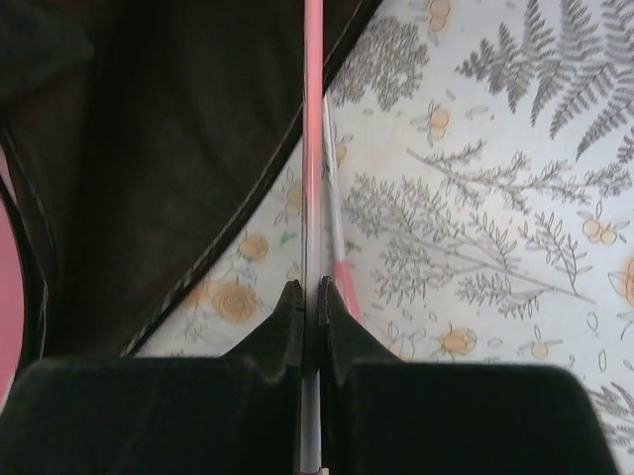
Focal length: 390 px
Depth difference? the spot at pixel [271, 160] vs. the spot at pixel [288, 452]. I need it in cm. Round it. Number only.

17

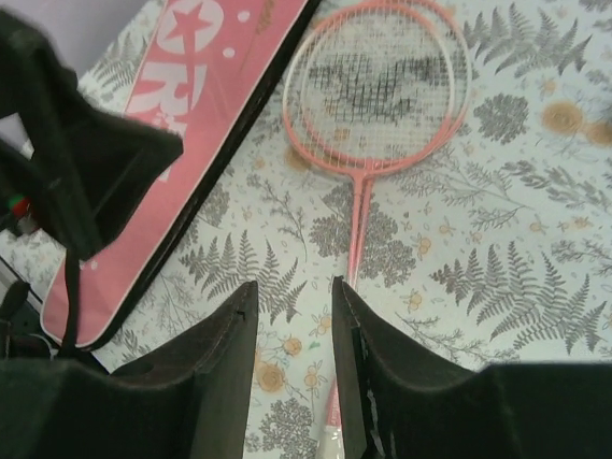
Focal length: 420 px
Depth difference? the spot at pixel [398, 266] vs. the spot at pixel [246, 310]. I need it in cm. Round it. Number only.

33

